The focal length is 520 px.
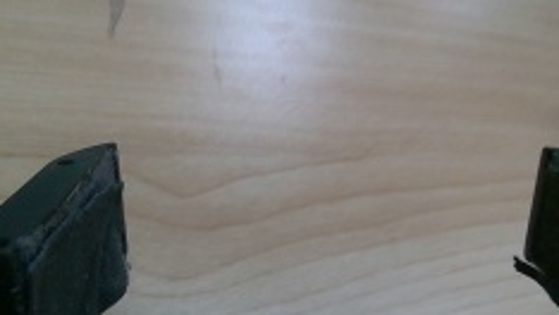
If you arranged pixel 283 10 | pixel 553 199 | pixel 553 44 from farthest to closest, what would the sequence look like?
pixel 553 44 > pixel 283 10 > pixel 553 199

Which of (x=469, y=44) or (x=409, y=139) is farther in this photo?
(x=469, y=44)

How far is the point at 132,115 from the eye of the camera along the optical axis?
15.3 centimetres

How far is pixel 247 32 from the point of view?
0.631 feet

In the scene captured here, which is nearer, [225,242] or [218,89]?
[225,242]

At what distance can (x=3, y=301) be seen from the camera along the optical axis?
2.40 inches

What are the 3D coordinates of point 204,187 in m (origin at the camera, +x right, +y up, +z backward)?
(-0.021, -0.008, -0.143)

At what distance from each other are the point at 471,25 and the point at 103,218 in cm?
20.3

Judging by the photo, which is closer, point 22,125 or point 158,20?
point 22,125

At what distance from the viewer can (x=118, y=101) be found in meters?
0.15

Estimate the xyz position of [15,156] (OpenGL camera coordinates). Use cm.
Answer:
(-6.9, 0.0, -13.5)

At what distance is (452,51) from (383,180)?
87mm

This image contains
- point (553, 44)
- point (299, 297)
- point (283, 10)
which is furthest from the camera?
point (553, 44)

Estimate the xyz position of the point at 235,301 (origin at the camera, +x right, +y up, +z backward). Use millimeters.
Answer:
(-11, -35, -124)

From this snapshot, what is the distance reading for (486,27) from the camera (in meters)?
0.24

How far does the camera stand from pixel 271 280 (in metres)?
0.13

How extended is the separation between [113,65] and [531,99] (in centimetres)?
16.1

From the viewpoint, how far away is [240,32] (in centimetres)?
19.1

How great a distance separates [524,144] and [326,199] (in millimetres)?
87

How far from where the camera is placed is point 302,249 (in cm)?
13.8

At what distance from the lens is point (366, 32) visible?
0.694ft

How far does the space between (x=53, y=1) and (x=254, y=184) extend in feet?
0.32

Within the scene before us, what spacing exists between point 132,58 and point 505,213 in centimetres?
12.9
